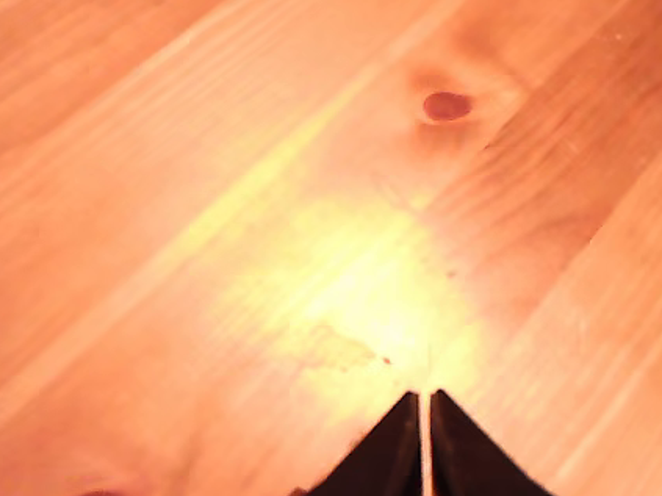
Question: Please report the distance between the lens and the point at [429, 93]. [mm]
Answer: 236 mm

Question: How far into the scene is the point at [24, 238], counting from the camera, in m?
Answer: 0.202 m

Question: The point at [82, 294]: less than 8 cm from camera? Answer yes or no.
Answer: no

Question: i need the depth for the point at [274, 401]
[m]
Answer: 0.196 m

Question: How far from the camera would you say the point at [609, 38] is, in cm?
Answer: 25.4 cm

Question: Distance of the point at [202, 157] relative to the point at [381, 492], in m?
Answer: 0.145 m

